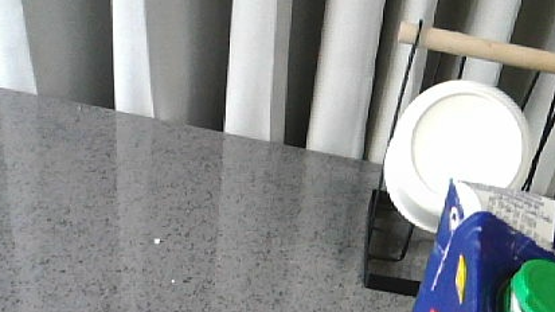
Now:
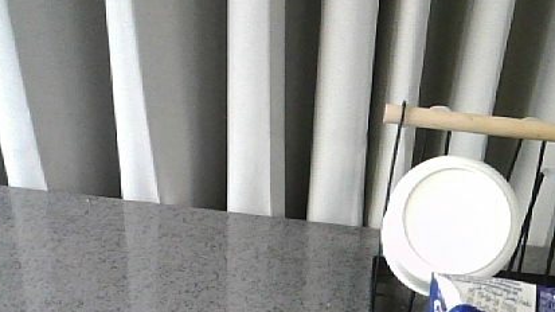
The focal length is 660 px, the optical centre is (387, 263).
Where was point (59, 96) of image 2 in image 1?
out of view
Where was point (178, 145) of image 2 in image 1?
[176, 58]
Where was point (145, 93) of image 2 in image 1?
out of view
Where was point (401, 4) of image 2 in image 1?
out of view
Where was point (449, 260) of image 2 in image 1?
hidden
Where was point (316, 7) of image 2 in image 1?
out of view
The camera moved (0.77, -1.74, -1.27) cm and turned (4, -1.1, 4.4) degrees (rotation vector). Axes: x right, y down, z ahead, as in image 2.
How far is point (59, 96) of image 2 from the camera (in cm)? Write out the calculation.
In image 1: out of view, so can't triangulate
Estimated depth ≈ 63.7 cm
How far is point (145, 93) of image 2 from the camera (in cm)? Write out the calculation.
In image 1: out of view, so can't triangulate
Estimated depth ≈ 60.8 cm
